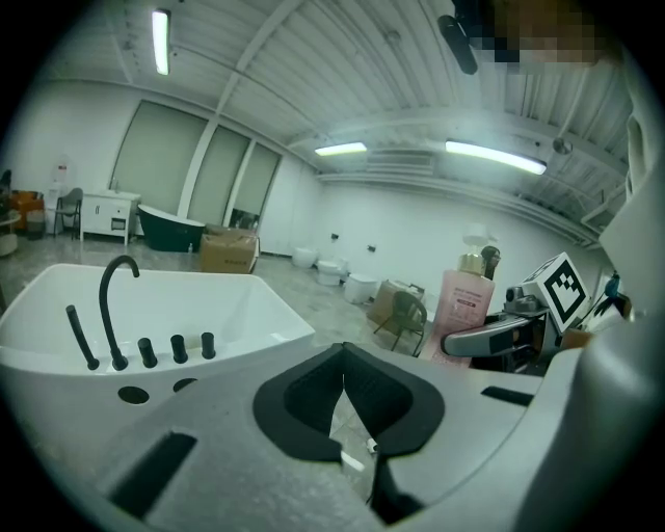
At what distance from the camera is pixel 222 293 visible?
0.957 metres

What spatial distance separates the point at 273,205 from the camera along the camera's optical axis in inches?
145.38

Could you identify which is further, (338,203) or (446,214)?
(338,203)

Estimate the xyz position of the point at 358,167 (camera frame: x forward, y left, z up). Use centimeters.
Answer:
(328.2, -49.4, 228.2)

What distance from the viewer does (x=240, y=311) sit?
3.457 feet

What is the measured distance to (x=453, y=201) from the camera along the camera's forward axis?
8.088 feet

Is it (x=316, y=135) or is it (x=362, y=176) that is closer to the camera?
(x=316, y=135)

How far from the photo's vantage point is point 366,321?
229.6 centimetres

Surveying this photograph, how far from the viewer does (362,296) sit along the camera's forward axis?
296.8cm

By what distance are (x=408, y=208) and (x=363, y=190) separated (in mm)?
1267

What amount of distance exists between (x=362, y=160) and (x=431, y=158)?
5.393ft

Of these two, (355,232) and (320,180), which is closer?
(355,232)

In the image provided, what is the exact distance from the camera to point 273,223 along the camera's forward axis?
387.0cm

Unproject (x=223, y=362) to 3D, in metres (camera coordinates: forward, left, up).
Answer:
(0.416, 0.387, -0.329)

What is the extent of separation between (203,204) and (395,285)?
4.061 meters

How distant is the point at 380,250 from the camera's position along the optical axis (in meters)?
3.330

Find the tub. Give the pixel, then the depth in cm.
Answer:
(224,311), 97.6 cm

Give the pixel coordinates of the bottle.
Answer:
(466, 300)

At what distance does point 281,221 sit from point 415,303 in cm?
367.9
